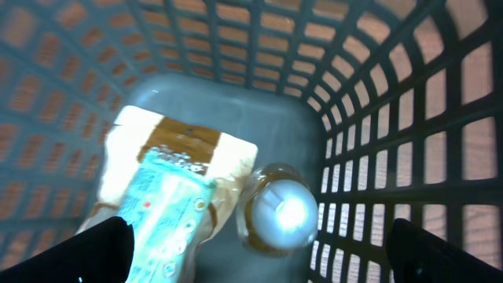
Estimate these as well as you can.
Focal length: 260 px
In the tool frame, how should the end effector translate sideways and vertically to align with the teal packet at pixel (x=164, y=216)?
left by 7.7 centimetres; down by 8.6 centimetres
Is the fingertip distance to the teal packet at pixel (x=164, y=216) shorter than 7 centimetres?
nope
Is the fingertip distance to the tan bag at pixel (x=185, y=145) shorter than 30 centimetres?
yep
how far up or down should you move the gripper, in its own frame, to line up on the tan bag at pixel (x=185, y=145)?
down by 5.0 centimetres
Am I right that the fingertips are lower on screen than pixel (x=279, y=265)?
nope
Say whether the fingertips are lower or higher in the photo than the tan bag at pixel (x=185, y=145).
lower
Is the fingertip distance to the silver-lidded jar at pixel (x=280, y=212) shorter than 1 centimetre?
nope
